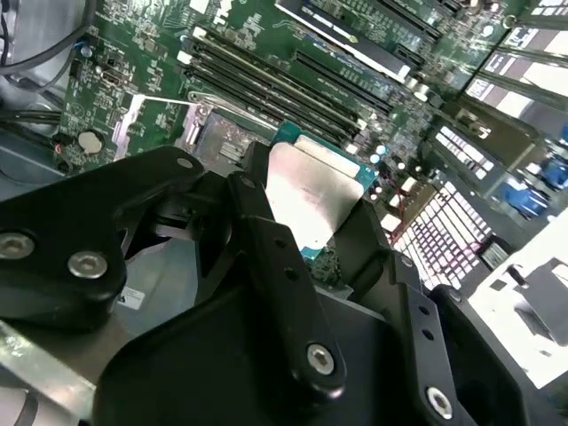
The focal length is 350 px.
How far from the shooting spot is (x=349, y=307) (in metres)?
0.091

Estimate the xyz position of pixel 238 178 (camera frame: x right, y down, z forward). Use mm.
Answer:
(-14, -10, 113)

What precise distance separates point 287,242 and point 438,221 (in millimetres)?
218

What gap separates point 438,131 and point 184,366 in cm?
28.8

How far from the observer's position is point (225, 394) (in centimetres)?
5.9

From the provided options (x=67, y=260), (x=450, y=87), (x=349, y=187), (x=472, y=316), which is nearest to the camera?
(x=67, y=260)

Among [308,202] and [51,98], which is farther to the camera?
[51,98]

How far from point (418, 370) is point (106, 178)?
84mm

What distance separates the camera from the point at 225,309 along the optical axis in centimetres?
7.4

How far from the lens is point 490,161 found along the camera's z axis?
0.217m

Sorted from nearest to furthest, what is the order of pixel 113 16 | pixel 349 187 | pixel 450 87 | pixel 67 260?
1. pixel 67 260
2. pixel 349 187
3. pixel 113 16
4. pixel 450 87

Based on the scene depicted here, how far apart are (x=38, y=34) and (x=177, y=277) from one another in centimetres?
22.8

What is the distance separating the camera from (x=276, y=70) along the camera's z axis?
0.278 metres

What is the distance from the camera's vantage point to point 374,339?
0.085m

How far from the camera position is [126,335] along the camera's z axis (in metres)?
0.066

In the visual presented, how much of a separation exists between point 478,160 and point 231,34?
200 millimetres

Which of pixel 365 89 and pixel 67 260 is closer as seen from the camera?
pixel 67 260

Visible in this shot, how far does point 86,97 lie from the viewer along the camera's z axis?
0.964ft

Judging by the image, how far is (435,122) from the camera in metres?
0.298

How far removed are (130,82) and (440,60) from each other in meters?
0.250

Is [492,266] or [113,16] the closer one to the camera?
[492,266]

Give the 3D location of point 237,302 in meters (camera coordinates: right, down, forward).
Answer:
(-0.010, 0.020, 0.077)

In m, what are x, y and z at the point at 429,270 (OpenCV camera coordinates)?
(0.108, 0.044, 0.258)
